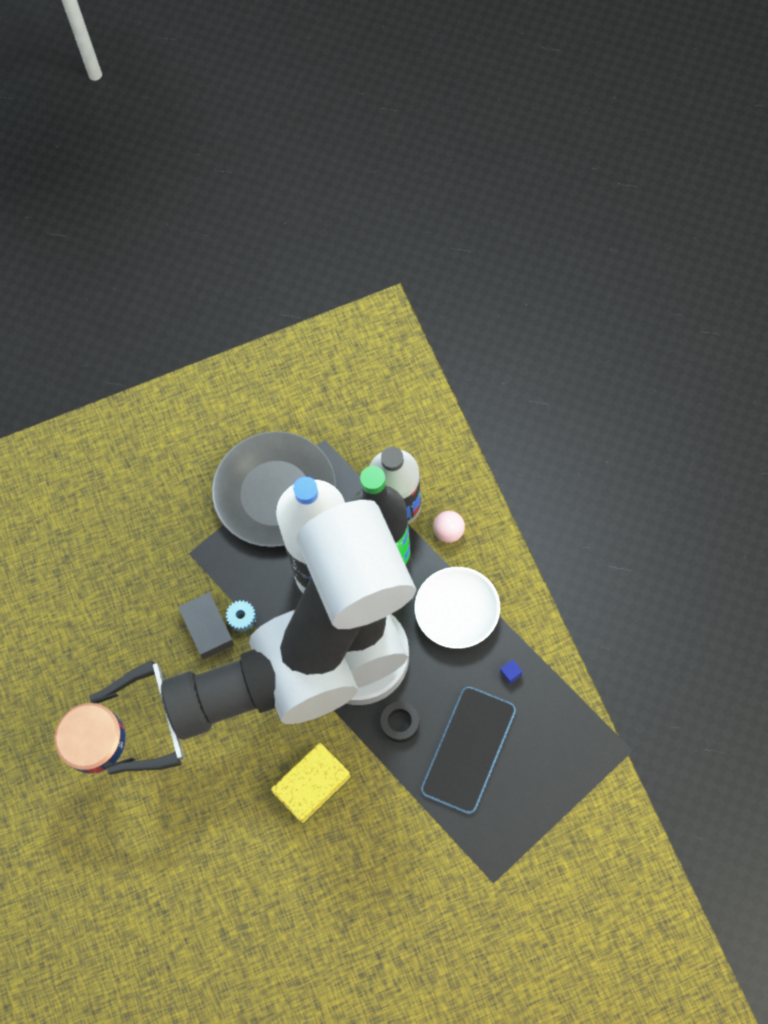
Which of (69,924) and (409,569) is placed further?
(409,569)

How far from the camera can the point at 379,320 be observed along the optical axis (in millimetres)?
2322

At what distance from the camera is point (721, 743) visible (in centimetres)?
270.4

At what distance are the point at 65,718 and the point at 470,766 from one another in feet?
1.743

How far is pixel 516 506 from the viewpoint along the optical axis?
288.2 centimetres

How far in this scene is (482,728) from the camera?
6.825 feet

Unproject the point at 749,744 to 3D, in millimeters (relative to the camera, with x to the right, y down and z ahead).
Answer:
(634, 403, 2701)

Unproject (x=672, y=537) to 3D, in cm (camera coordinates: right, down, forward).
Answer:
(52.7, 4.7, 284.6)

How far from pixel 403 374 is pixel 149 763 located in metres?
0.697

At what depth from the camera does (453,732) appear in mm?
2080

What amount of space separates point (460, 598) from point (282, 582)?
25.0cm

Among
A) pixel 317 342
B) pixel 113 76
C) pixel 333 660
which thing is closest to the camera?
pixel 333 660

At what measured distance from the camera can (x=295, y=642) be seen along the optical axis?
74.34 inches

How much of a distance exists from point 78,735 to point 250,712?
254 mm

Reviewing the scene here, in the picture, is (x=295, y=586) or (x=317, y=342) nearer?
(x=295, y=586)

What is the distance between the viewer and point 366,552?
5.747 feet

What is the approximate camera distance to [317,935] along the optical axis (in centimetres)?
200.1

